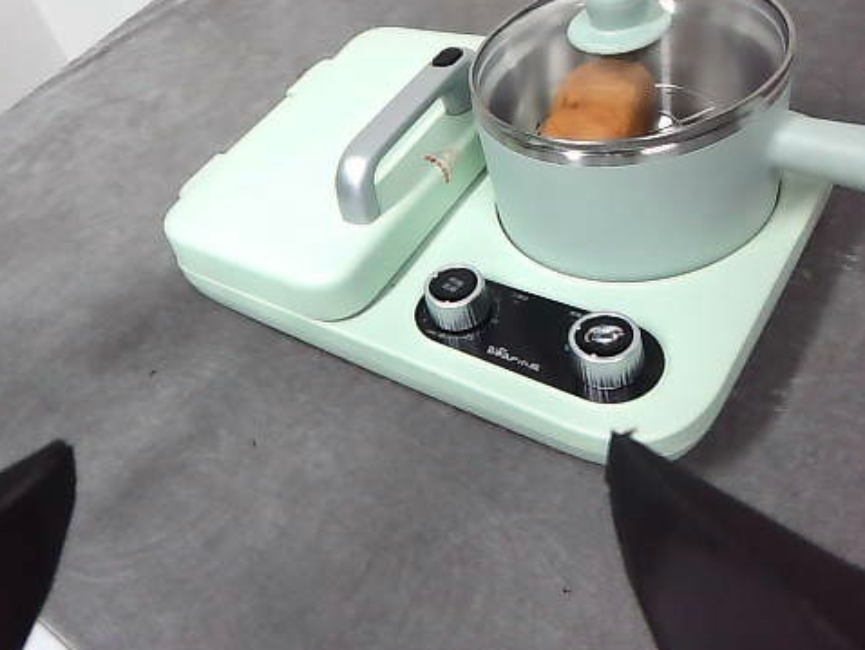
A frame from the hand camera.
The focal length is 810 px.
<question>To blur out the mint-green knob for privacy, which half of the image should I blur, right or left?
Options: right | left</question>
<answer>right</answer>
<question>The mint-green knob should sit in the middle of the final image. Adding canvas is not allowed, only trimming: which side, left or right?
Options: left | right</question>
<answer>left</answer>
